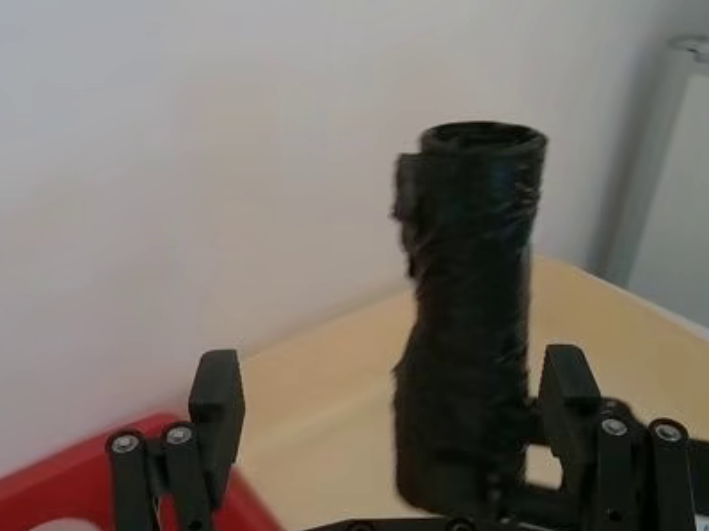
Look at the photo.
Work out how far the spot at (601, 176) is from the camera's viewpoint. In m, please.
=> Its depth is about 0.818 meters.
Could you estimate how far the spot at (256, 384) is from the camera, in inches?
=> Around 19.8 inches.
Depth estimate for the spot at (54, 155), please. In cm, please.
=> About 35.3 centimeters.
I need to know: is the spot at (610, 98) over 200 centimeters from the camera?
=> no
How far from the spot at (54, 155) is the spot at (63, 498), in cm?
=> Looks like 20.5 centimeters.
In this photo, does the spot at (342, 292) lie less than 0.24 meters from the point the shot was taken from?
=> no
